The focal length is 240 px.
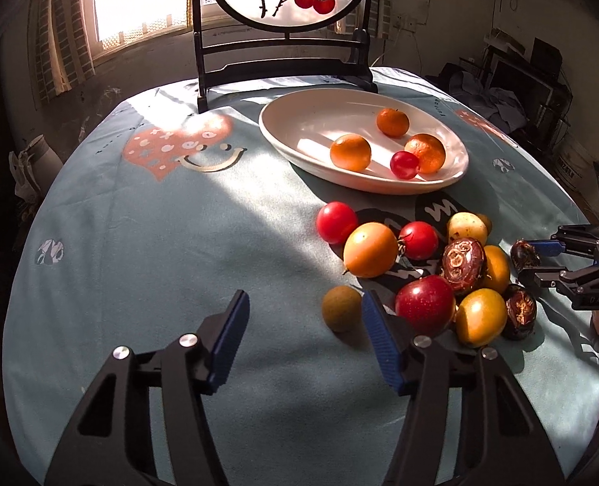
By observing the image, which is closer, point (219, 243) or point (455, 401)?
point (455, 401)

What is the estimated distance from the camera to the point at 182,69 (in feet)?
2.374

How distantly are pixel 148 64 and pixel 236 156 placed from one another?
93.0cm

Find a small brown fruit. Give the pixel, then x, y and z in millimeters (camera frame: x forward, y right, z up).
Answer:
[341, 308], at (130, 23, -37)

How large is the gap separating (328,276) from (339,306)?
34mm

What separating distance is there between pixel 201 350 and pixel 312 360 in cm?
7.7

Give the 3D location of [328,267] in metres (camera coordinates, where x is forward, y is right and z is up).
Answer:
(0.167, 0.020, -0.017)

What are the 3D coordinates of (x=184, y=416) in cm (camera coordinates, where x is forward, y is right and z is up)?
(4.3, -2.8, -4.3)

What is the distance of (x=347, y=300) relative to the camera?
132 millimetres

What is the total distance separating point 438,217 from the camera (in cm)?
20.0

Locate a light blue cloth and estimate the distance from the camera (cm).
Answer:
(147,238), 17.1 cm

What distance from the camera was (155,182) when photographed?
0.211m

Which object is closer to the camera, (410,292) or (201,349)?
(201,349)

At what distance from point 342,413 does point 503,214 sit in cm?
27.0

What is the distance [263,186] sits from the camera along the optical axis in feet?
0.714

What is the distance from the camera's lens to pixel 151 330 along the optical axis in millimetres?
130

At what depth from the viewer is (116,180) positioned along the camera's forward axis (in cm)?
20.9

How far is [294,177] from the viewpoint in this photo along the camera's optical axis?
22.6 cm

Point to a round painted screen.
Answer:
(282, 8)

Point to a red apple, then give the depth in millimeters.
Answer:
[425,305], 119 millimeters

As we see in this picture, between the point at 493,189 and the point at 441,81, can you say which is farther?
the point at 441,81
